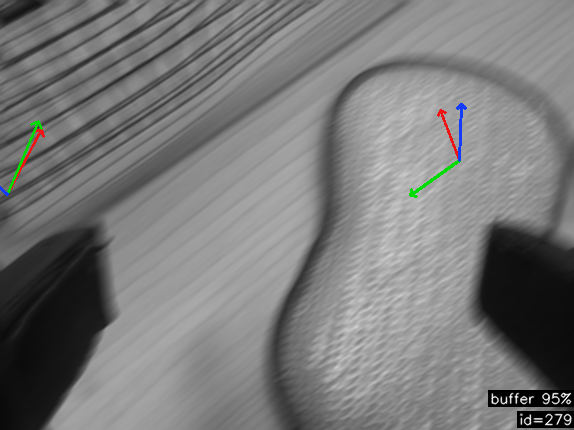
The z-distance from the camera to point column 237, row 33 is 21.3 cm.
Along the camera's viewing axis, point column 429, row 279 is 14.9 cm out.
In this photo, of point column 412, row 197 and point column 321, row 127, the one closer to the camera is point column 412, row 197.
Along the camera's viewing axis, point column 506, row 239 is 8.5 cm out.
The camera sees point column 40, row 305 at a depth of 6.1 cm.
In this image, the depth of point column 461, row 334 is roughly 14.2 cm.
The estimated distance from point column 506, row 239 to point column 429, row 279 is 6.7 cm.
